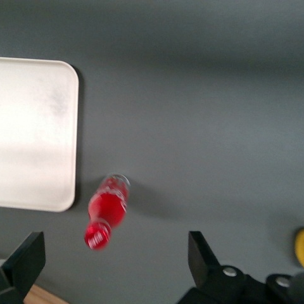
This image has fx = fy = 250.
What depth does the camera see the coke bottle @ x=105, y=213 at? 30.0 cm.
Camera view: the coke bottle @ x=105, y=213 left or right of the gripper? Left.
